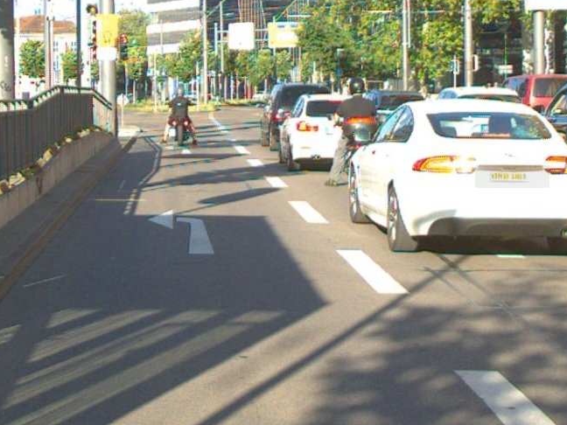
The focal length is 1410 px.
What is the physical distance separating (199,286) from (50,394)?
13.2 feet

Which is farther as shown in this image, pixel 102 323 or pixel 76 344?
pixel 102 323

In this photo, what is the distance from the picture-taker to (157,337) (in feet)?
29.2

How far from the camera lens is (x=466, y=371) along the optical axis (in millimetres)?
8060

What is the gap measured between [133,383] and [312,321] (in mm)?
2404

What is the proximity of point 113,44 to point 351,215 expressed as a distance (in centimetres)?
2276

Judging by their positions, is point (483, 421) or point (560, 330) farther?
point (560, 330)

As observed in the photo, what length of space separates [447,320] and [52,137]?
12.8m

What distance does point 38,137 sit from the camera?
19.4 metres

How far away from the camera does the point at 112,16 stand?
39.6 metres

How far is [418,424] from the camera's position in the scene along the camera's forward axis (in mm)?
6756

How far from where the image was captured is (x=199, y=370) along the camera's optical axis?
791 cm

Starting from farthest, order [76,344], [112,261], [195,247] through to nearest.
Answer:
[195,247] → [112,261] → [76,344]

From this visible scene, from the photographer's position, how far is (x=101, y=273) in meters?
12.1

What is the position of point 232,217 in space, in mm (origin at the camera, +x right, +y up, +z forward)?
(-632, -52, 17436)

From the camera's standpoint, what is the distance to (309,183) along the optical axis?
24046 millimetres

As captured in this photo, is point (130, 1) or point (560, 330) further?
point (130, 1)

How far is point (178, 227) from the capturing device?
52.5 feet

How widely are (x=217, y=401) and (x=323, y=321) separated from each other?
2.70 m

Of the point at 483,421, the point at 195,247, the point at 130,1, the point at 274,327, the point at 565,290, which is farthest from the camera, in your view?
the point at 130,1

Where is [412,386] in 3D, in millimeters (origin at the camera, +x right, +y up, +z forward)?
(670, -864, 7558)

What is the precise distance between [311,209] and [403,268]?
19.5 feet

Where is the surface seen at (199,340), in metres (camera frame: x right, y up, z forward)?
(-0.53, -0.77, 8.96)
